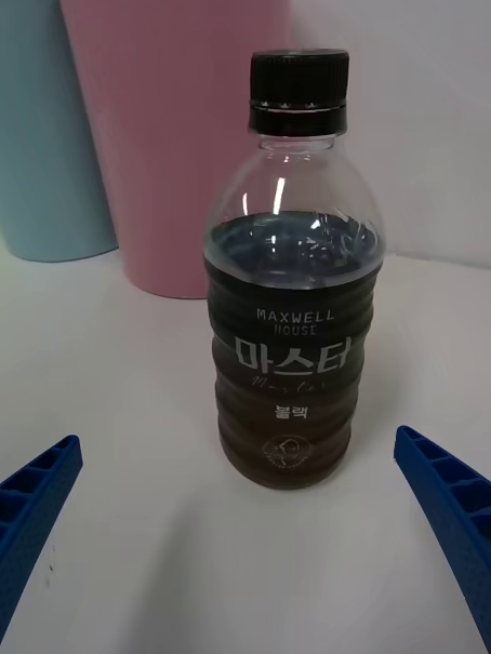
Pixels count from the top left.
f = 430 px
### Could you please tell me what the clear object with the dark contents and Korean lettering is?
It is a plastic bottle of Maxwell House Master black coffee.

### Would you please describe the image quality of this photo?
Slightly soft and a little grainy

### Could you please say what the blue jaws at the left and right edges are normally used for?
Gripping and holding objects

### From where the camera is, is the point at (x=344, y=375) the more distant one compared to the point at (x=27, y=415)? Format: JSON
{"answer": false}

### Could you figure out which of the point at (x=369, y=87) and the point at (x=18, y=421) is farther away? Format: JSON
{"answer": "point at (x=369, y=87)"}

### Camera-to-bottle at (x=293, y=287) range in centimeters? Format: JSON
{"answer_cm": 13.9}

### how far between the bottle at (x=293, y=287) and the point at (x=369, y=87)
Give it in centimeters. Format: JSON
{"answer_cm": 29.4}

